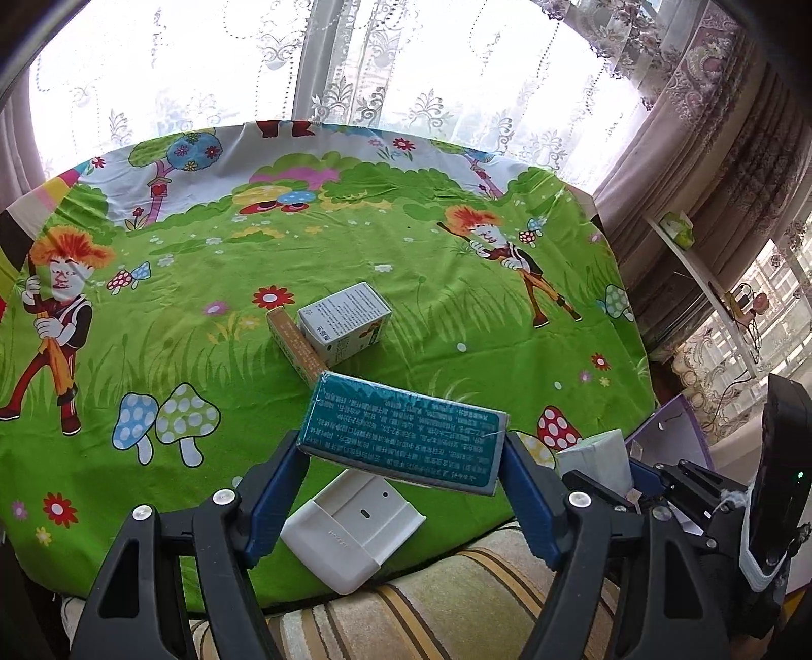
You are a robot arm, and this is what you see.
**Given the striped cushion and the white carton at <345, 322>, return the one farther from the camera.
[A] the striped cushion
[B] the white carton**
B

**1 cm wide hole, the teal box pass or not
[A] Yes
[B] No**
B

